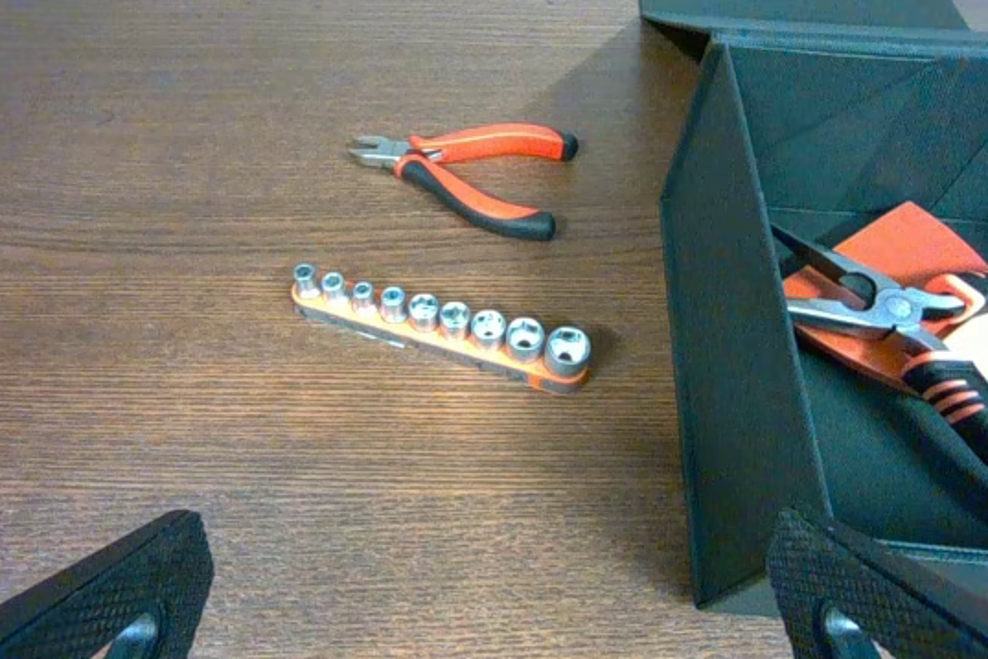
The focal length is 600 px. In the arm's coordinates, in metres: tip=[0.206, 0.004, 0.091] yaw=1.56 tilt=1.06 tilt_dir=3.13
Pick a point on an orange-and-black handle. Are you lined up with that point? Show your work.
Orange-and-black handle: at (941, 374)
Where the gripper would land if it went straight down: (487, 633)
Error right in the picture ≈ 0.158 m
Error up in the picture ≈ 0.080 m
Picture right, in the arm's axes = (cos(yaw), sin(yaw)) = (cos(1.56), sin(1.56)) = (0.011, 1.000)
Picture up, in the arm's axes = (-sin(yaw), cos(yaw)) = (-1.000, 0.011)
Move = error right × picture right + error up × picture up = 0.158 × (0.011, 1.000) + 0.080 × (-1.000, 0.011) = (-0.078, 0.159) m
Target = tip + move = (0.206, 0.004) + (-0.078, 0.159) = (0.128, 0.163) m
Length of the move = √((-0.078)² + 0.159²) = 0.177 m
Lined up (within 0.02 m)? 0.177 ≥ 0.02, so no
